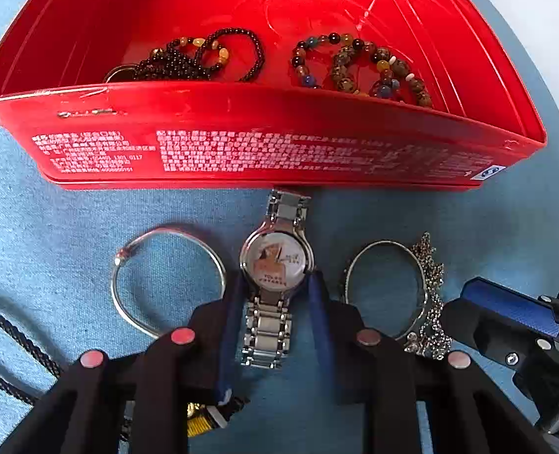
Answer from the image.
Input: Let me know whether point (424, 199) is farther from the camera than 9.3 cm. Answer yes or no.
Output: yes
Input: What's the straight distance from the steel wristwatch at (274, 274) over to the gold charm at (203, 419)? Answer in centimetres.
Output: The distance is about 6.0 cm.
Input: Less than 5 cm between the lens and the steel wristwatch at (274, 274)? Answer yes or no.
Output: no
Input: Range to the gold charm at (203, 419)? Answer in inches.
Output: Its depth is about 3.5 in.
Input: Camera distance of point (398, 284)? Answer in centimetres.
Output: Looks like 12.5 cm.
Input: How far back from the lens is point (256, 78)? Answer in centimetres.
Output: Roughly 13.2 cm from the viewpoint.
